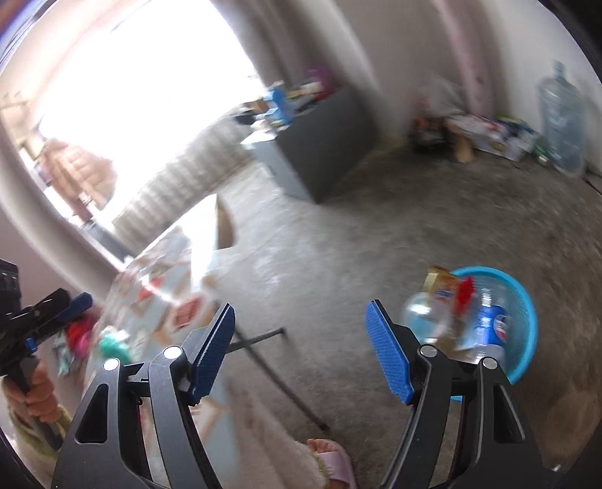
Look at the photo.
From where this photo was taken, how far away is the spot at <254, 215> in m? 1.44 m
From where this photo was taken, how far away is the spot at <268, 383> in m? 0.67 m
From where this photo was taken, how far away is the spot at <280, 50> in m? 0.98 m
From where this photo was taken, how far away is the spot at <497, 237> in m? 0.54 m
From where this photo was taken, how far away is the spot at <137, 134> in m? 1.77 m
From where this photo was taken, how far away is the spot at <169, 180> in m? 2.16 m
